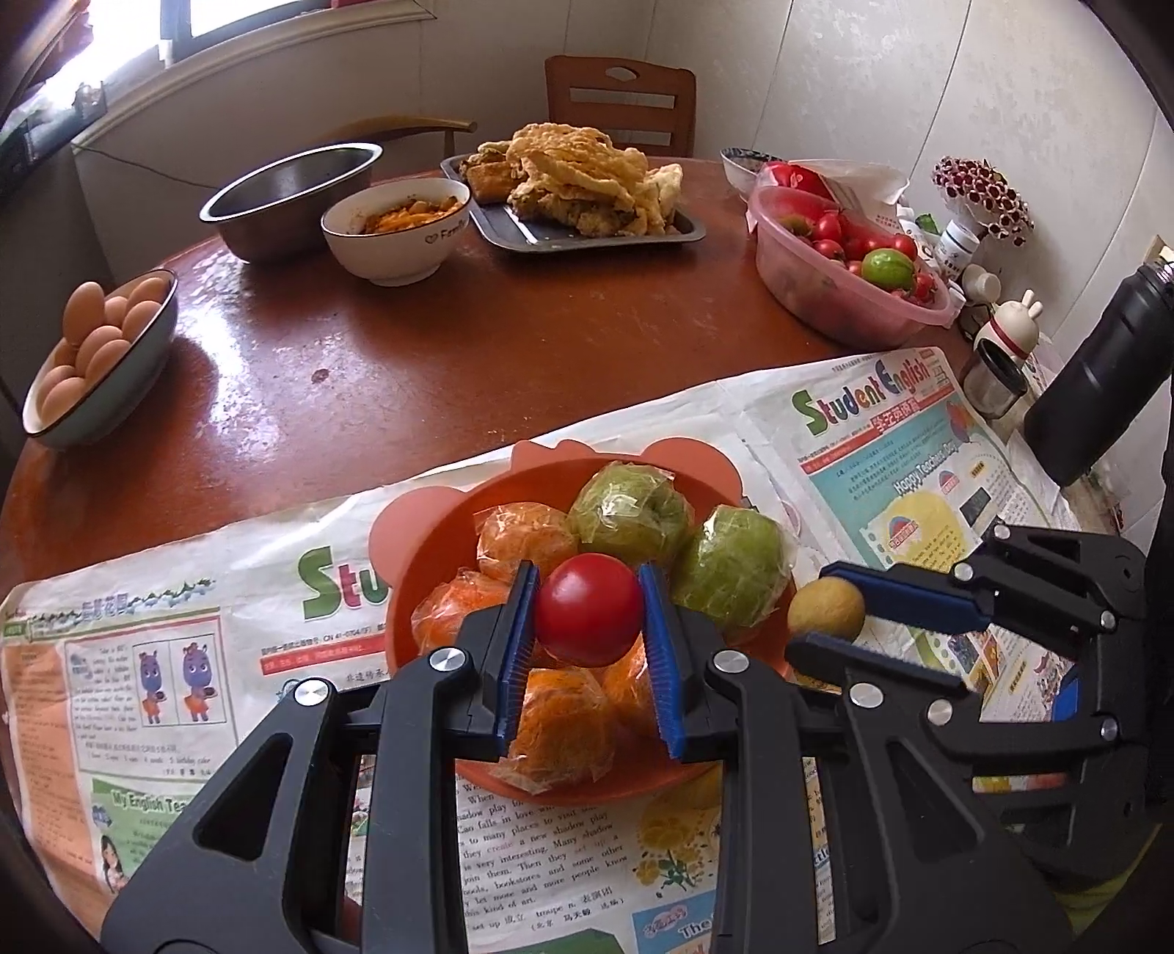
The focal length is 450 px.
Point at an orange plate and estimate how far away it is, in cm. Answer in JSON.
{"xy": [412, 588], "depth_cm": 15.1}
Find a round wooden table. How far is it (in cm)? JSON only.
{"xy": [478, 353], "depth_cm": 26.3}
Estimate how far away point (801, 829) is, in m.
0.040
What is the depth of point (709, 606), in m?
0.148
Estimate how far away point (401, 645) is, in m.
0.137
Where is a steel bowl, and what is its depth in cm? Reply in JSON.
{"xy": [287, 199], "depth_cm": 24.5}
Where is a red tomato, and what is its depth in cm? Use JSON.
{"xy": [588, 621], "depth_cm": 10.1}
